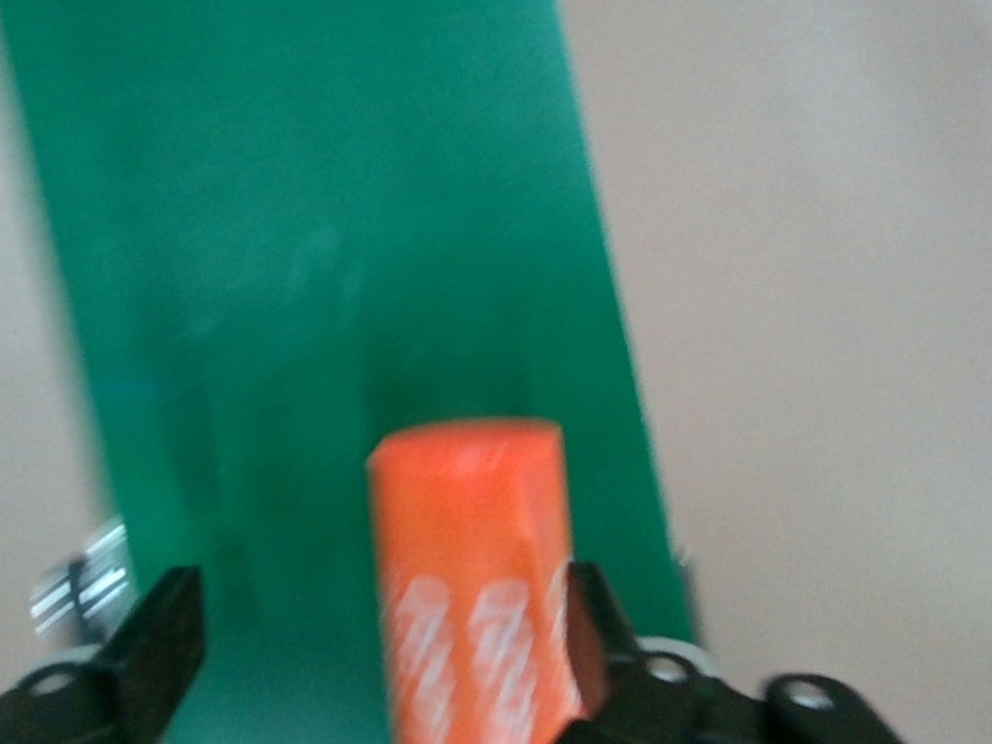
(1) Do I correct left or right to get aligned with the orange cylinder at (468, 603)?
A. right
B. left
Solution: A
